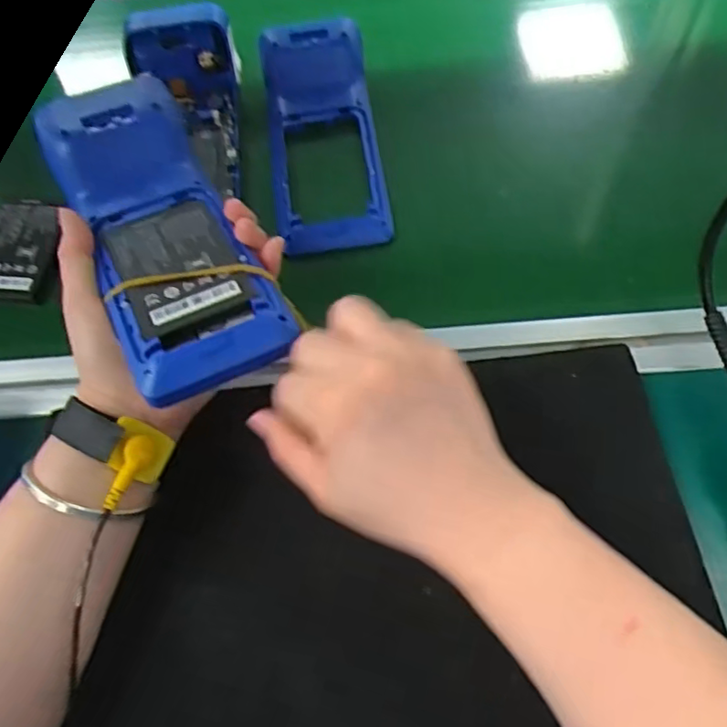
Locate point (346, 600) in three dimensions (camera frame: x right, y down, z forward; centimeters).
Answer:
(-0.9, 12.3, 32.9)

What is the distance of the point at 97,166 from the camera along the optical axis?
37.7cm

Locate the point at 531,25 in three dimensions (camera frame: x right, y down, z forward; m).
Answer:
(0.181, -0.365, 0.683)

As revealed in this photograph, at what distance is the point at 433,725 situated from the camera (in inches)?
11.92

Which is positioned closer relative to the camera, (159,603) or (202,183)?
(159,603)

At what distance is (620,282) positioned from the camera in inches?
34.76

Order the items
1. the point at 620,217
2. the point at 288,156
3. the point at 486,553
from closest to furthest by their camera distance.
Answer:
the point at 486,553, the point at 288,156, the point at 620,217

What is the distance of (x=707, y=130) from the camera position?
758 mm

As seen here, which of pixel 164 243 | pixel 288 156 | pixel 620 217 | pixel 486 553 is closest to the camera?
pixel 486 553

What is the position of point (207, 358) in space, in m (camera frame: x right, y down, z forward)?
(-0.076, -0.002, 0.307)

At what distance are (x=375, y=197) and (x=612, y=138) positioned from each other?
18.54 inches

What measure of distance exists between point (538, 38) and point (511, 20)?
4.0cm

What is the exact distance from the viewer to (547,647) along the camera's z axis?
247mm

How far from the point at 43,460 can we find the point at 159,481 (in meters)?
0.057

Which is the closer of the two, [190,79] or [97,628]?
[97,628]

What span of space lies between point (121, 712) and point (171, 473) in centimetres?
11.4

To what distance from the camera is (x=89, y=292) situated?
1.133ft

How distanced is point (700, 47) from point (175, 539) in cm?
73.1

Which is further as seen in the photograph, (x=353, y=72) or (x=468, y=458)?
(x=353, y=72)

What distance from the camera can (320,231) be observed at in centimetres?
44.3

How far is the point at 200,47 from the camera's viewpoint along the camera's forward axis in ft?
1.647

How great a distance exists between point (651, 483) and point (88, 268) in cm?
32.8

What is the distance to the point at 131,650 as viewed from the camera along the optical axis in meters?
0.318
